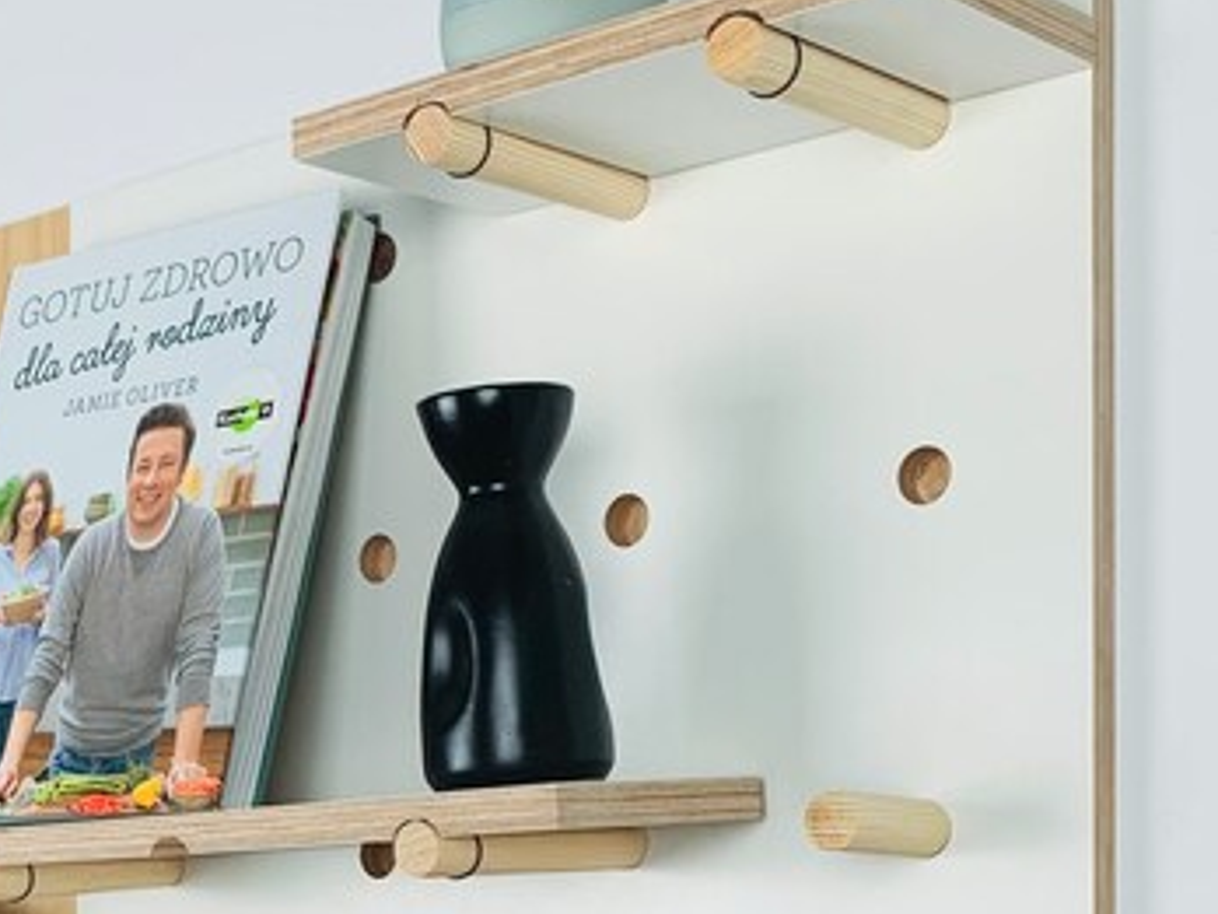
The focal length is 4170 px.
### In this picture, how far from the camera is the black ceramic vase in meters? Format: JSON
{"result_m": 1.54}

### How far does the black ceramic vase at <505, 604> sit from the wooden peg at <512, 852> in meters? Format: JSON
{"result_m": 0.11}

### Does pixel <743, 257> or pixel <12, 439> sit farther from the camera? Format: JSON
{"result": "pixel <12, 439>"}

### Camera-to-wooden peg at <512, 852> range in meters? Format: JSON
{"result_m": 1.60}

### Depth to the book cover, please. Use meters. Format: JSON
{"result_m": 1.76}

